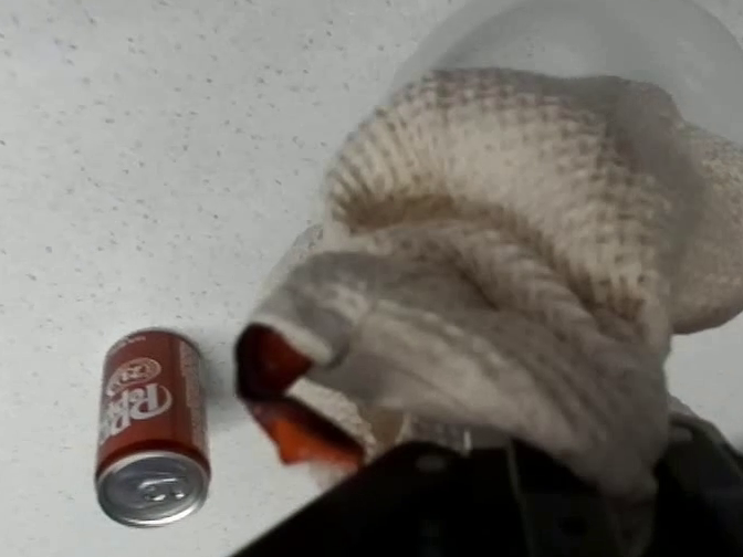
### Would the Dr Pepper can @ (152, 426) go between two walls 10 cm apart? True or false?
true

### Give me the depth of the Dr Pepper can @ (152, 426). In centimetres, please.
40.3

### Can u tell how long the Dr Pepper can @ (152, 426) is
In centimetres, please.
11.3

